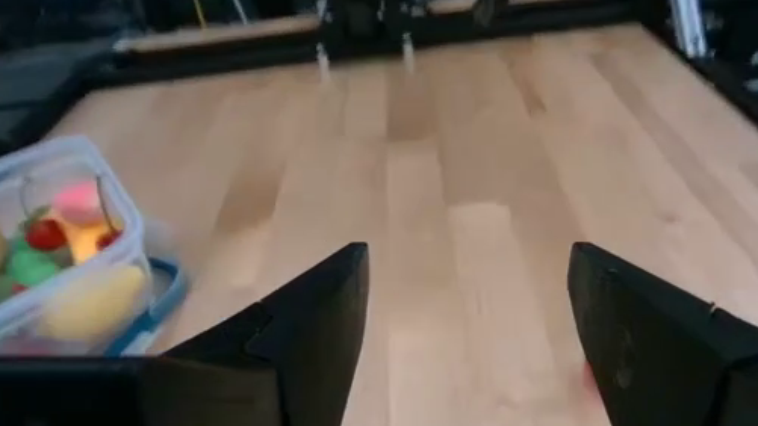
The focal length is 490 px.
**Question:** Please find the distance between the red cherry near (46, 237) and the gripper's fingertips. Report lengths in mm.
**Answer:** 340 millimetres.

